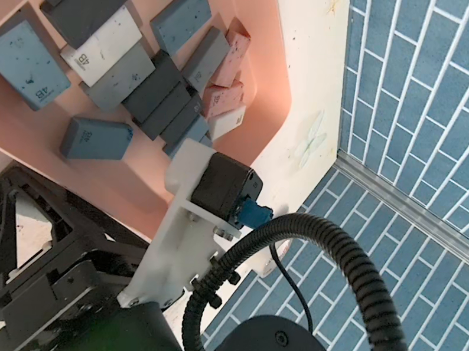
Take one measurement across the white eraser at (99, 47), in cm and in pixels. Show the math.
Real size ≈ 4.4 cm
Edges: (74, 70), (133, 19)
Size in the image = √((133 − 74)² + (70 − 19)²) = 78 px
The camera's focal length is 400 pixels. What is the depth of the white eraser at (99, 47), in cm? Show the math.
Depth = focal length × real size / size in the image = 400 × 4.4 / 78 = 22.6 cm
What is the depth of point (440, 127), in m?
0.630
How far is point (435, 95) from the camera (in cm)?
58.1
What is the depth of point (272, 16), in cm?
30.9
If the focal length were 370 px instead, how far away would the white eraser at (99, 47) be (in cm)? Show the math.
Depth = focal length × real size / size in the image = 370 × 4.4 / 78 = 20.9 cm
